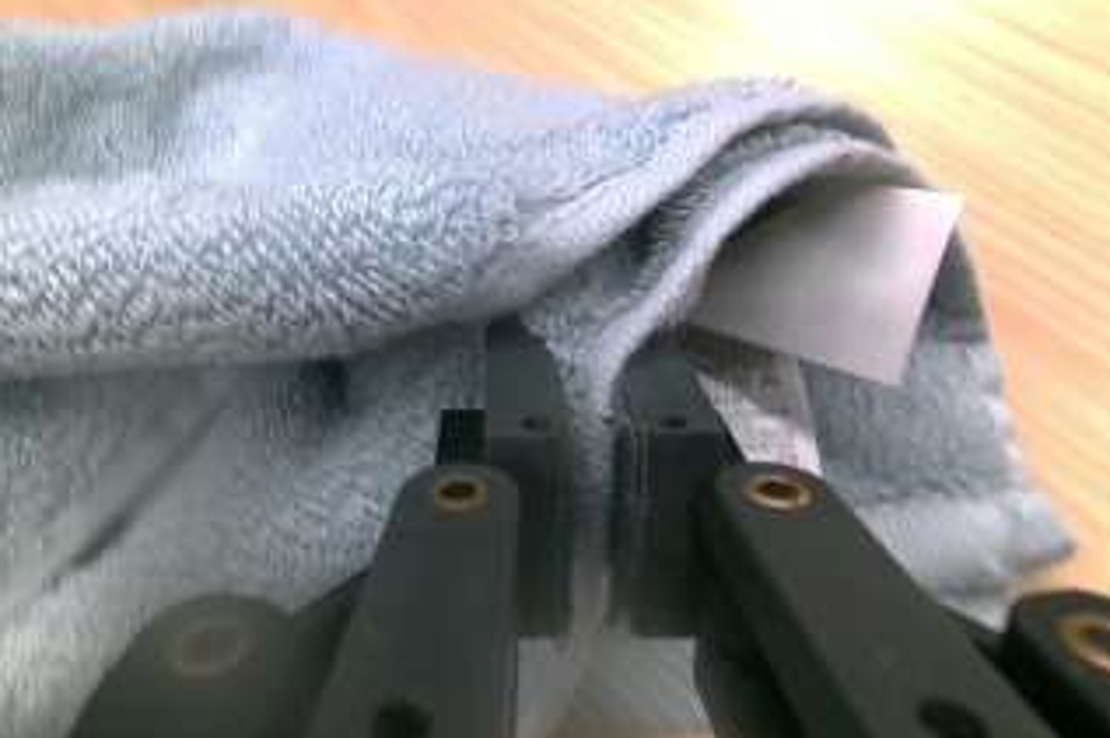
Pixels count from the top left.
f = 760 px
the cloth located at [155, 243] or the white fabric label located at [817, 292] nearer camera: the cloth
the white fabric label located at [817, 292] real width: 30 millimetres
